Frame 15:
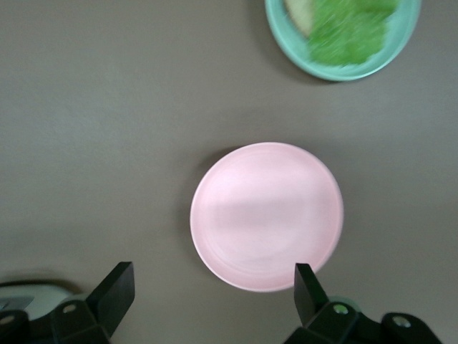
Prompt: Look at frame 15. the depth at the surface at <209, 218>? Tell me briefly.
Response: 36.5 cm.

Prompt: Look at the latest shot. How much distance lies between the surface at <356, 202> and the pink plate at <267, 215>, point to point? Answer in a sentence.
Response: The distance is about 13.3 cm.

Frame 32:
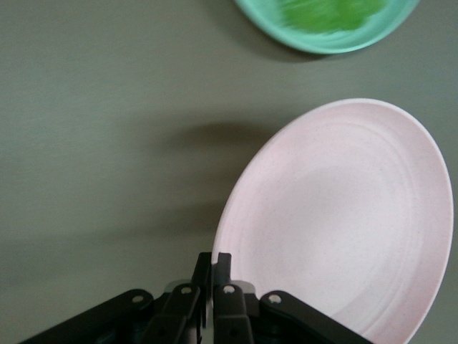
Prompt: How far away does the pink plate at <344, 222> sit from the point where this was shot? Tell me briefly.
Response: Looks like 20.3 cm.

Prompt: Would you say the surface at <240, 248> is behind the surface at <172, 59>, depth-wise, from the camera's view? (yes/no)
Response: No.

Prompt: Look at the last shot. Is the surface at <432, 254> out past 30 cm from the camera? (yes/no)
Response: No.

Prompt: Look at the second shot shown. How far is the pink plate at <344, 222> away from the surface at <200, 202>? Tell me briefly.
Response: Roughly 12.2 cm in a straight line.

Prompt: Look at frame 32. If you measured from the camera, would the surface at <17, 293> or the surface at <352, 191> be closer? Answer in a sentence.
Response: That would be the surface at <352, 191>.

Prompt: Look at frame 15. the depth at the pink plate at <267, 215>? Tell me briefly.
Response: 37.9 cm.

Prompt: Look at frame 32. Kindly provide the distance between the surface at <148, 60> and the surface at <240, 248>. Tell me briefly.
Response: 16.3 cm

